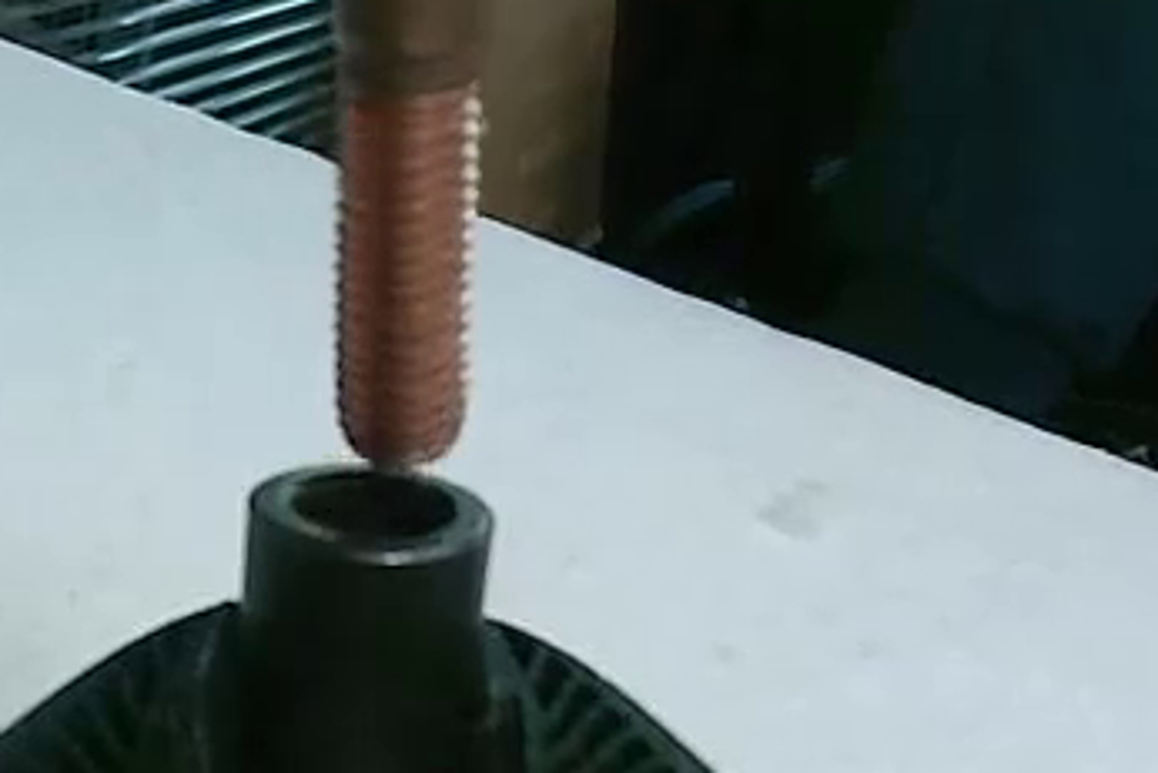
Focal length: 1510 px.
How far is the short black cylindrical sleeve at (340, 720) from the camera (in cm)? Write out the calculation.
Physical span ≈ 1.9 cm
Opposite edges: (236, 716), (474, 726)
Span in pixels = √((474 − 236)² + (726 − 716)²) = 238 px
Depth = focal length × physical span ÷ span in pixels = 1510 × 1.9 ÷ 238 = 12.1 cm
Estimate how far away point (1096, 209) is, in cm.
45.1
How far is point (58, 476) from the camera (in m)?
0.360
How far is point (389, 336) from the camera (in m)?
0.113
